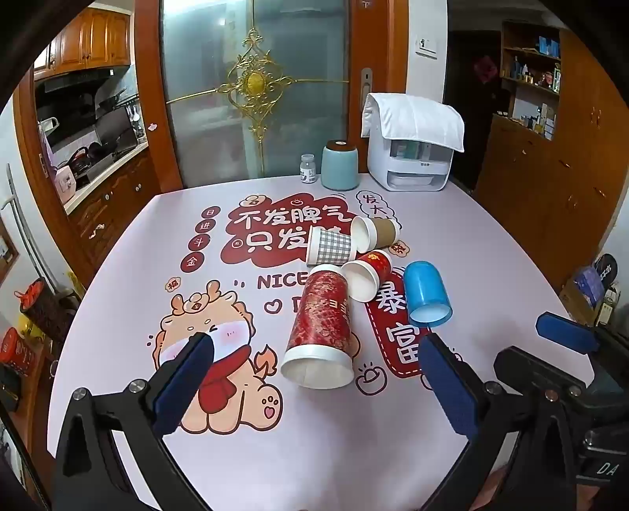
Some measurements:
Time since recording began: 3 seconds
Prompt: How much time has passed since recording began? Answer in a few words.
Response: 3 seconds

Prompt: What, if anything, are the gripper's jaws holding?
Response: The gripper is not holding anything.

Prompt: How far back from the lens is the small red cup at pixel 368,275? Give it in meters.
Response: Approx. 0.365 m.

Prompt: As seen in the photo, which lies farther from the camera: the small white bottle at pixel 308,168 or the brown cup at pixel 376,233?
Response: The small white bottle.

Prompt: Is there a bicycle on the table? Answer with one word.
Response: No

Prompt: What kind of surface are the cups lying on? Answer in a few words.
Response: A table with a printed cover

